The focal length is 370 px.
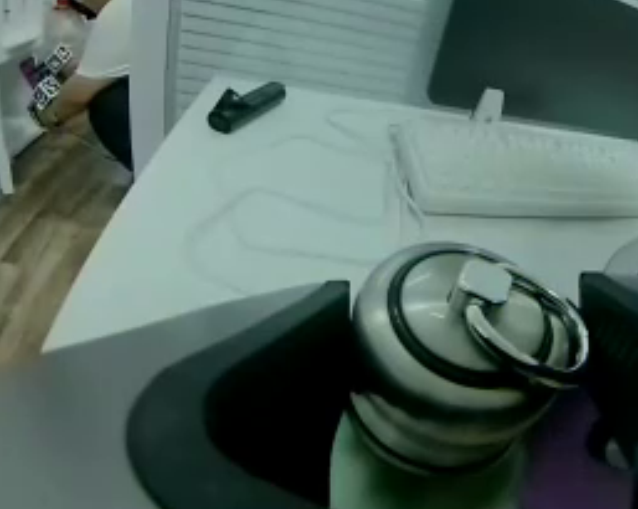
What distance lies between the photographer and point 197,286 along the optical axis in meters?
0.26

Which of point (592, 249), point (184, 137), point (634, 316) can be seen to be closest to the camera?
point (634, 316)

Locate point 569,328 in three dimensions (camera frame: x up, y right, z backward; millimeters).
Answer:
(-26, 66, -94)

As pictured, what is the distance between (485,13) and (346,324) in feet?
1.59

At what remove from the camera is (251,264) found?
0.28m

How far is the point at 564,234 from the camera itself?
32.3 cm

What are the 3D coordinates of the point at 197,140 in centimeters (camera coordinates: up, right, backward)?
(10.4, -12.4, -37.8)

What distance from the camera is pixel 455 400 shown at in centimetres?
9.4

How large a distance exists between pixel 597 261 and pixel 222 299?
308 millimetres

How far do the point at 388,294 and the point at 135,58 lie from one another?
53.9 cm

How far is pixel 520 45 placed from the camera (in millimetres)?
427

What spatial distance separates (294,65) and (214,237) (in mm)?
340

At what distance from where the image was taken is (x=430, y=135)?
397 millimetres

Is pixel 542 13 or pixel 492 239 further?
pixel 542 13

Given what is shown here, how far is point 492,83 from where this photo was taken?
1.553 feet

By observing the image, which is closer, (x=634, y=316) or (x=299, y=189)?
(x=634, y=316)

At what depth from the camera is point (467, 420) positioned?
97mm

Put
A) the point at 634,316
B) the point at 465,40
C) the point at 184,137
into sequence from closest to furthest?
1. the point at 634,316
2. the point at 184,137
3. the point at 465,40

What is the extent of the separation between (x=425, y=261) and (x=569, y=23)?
547 millimetres

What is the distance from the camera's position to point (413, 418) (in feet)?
0.35

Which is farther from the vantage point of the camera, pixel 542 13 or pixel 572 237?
pixel 542 13

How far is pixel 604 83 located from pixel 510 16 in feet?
0.78

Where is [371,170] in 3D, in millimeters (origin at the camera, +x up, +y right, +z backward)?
(83, 50, -378)
